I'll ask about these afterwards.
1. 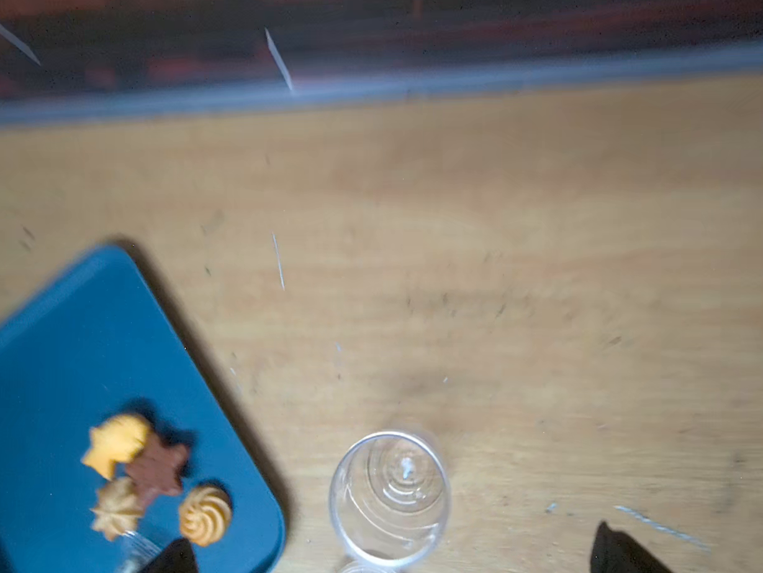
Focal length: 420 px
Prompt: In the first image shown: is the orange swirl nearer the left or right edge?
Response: left

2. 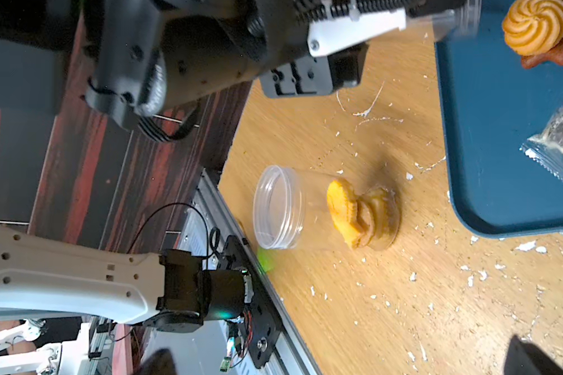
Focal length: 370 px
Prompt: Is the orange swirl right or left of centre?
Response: right

